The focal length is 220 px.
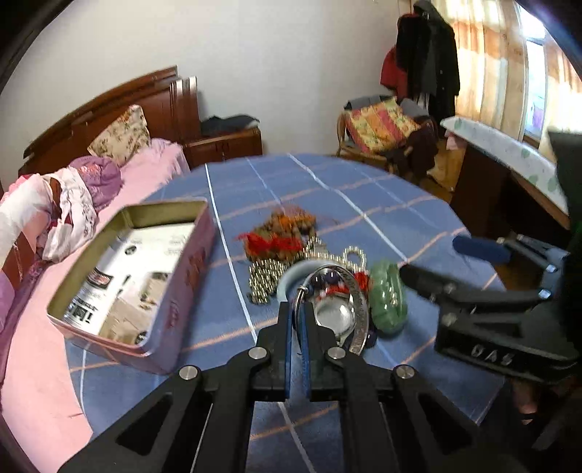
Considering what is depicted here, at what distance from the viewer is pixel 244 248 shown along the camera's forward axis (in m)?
0.237

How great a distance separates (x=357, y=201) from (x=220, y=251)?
20.7 cm

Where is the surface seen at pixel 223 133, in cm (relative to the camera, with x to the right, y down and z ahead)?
(-48.2, -81.7, 135.1)

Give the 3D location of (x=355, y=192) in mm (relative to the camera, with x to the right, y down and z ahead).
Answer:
(99, -94, 341)

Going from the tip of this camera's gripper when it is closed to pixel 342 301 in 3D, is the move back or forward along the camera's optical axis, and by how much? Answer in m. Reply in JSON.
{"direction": "forward", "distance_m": 0.036}

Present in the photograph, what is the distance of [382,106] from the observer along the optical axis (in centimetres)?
114.6

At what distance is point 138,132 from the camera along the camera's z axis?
1025 mm

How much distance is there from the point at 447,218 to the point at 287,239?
0.256 meters

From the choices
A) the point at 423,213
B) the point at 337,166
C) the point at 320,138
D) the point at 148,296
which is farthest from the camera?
the point at 320,138

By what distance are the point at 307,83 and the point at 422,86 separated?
93.9 cm

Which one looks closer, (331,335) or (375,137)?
(331,335)

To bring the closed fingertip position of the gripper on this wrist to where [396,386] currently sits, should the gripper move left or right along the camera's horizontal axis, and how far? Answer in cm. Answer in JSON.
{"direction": "right", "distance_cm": 3.5}

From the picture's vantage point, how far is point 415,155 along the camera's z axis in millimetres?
990

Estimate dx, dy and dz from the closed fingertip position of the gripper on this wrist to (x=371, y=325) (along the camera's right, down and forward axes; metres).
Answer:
(0.062, 0.023, 0.033)

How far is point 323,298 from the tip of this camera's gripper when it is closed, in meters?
0.046

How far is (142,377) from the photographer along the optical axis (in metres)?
0.131

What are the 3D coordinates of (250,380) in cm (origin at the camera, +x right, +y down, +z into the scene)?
(-1.5, 4.4, 6.6)

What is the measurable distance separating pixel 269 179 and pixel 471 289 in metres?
0.352

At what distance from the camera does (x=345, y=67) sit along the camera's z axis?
1456 mm

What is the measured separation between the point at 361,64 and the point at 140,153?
1.957 m

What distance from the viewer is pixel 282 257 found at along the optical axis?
0.721ft

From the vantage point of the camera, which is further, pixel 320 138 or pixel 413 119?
pixel 320 138

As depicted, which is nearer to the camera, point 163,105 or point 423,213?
point 423,213

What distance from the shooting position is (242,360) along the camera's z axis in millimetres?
75

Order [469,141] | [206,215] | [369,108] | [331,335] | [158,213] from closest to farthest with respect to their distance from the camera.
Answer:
[331,335]
[206,215]
[158,213]
[469,141]
[369,108]

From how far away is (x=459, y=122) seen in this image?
0.750 meters

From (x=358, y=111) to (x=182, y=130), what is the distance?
1193 mm
